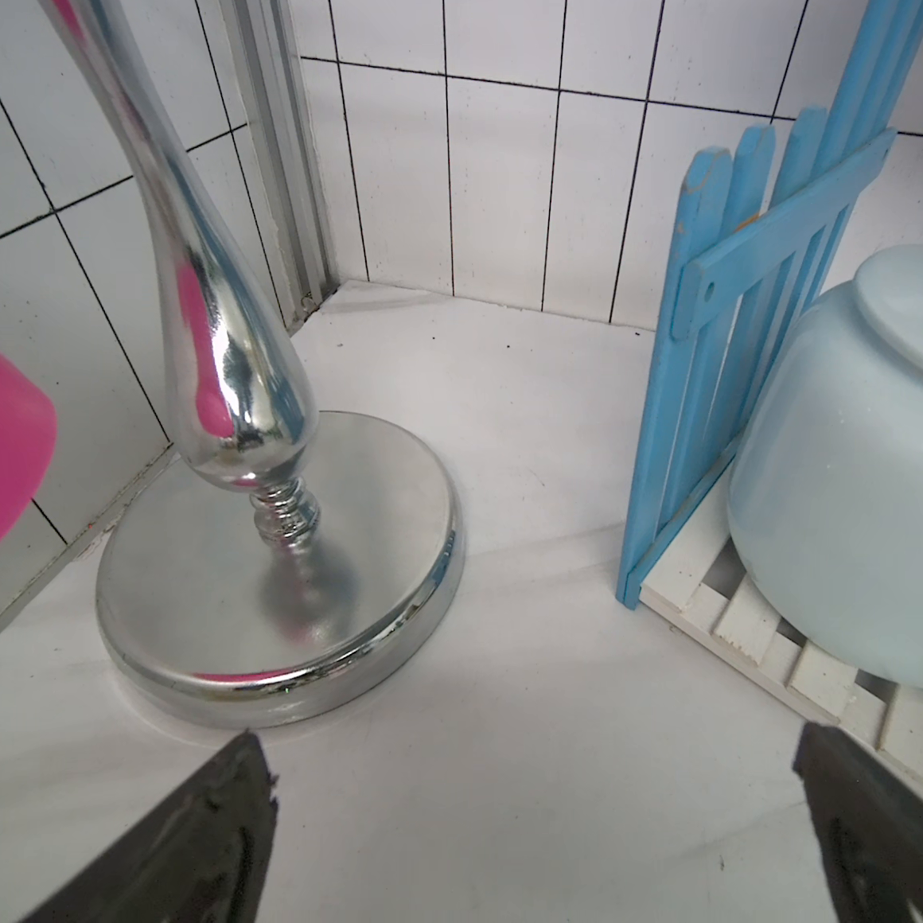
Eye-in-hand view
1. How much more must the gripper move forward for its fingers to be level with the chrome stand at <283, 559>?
Roughly 11.3 cm
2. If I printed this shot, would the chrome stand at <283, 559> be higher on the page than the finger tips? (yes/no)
Yes
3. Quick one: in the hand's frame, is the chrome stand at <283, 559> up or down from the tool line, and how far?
Down 4.9 cm
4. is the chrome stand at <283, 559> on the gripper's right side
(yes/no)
No
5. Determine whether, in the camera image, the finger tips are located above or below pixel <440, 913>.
Above
